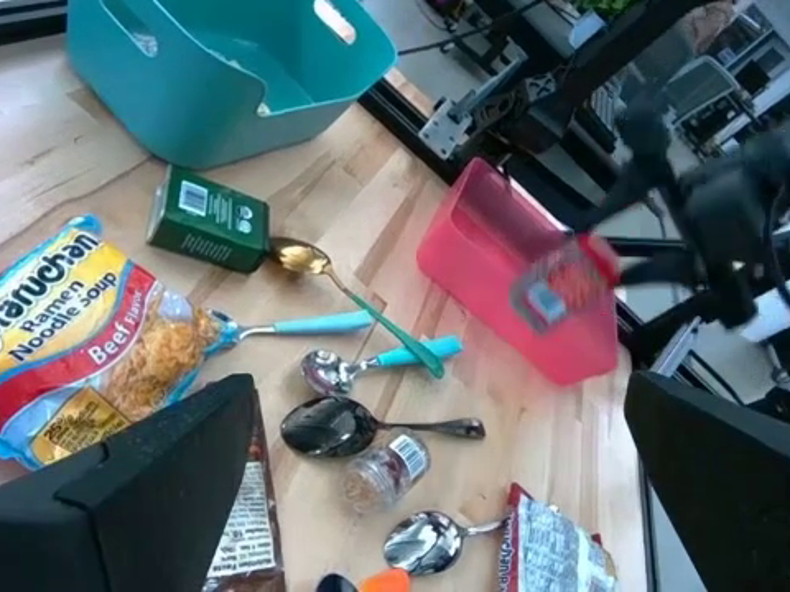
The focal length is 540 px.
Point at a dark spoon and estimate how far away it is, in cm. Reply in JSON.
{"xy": [329, 428], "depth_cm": 37.4}
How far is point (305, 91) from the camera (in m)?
0.610
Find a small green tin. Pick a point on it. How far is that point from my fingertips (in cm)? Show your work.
Where the fingertips would meet: at (444, 394), depth ≈ 11.0 cm
Small green tin: at (209, 222), depth ≈ 38.5 cm
Forward = object depth − fingertip depth = 38.5 − 11.0 = 27.5 cm
Right of the fingertips ≈ -14.4 cm
Down from the fingertips ≈ -7.6 cm
Total distance = √(forward² + right² + down²) = √(27.5² + (-14.4)² + (-7.6)²) = 32.0 cm
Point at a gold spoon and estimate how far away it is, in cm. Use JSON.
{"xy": [300, 257], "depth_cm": 44.1}
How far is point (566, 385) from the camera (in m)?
0.624
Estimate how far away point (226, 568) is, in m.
0.291
